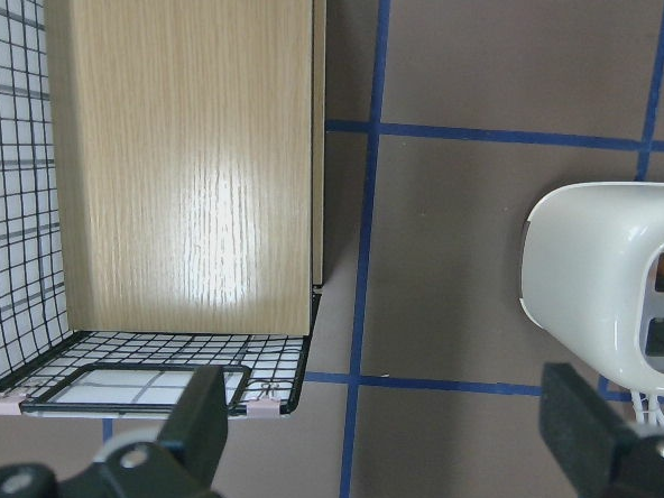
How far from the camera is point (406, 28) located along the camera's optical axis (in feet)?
1.488

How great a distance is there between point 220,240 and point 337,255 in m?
0.114

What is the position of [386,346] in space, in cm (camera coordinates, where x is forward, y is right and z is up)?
(48.6, 5.1, -9.1)

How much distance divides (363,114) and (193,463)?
393mm

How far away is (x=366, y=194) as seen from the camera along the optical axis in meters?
0.469

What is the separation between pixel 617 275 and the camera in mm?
319

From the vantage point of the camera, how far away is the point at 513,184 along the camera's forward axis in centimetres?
46.7

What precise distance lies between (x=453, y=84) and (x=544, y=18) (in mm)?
96

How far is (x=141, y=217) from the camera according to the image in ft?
1.322

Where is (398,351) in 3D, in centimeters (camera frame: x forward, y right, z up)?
(48.7, 6.3, -9.7)

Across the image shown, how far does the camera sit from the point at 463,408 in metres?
0.492

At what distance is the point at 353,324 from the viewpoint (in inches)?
19.01

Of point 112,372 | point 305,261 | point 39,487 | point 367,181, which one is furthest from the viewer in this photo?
point 367,181

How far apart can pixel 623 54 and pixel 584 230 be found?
0.645 feet

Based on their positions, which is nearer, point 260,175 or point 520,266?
point 260,175

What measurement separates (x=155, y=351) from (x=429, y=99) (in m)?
0.314

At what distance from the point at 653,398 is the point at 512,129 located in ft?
0.910

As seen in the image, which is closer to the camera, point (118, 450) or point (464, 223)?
point (118, 450)

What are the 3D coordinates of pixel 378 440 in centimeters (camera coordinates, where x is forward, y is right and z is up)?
(49.7, 4.5, -18.4)

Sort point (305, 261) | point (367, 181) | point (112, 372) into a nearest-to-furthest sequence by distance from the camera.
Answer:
point (112, 372), point (305, 261), point (367, 181)

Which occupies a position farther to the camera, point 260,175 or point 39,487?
point 260,175

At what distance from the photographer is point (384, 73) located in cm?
45.8

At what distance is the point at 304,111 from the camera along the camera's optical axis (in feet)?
1.327
